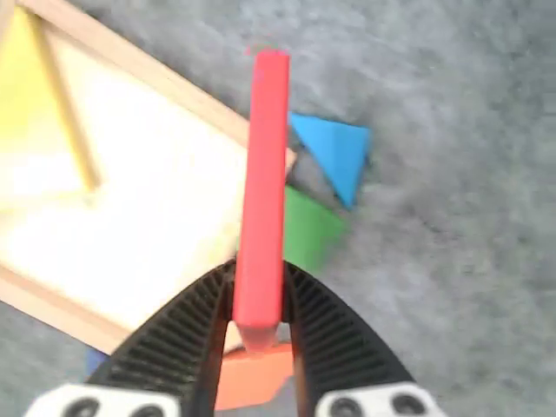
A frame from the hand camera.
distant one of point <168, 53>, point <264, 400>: Point <264, 400>.
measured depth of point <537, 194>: 18.1 cm.
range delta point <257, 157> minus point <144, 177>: -6.9 cm.
